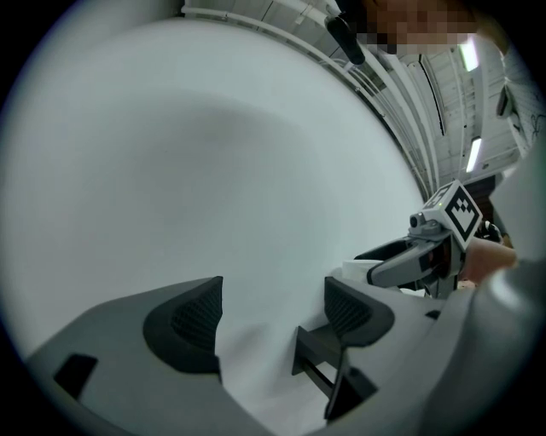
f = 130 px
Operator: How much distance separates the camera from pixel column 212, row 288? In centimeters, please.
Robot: Approximately 6.8 cm
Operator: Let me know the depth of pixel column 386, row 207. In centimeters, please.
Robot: Approximately 30.0 cm
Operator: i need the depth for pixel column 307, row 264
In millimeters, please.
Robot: Approximately 164 mm
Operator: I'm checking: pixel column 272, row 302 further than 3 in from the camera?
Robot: Yep
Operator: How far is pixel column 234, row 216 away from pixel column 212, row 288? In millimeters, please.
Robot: Approximately 81 mm
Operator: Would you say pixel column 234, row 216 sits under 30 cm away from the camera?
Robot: Yep
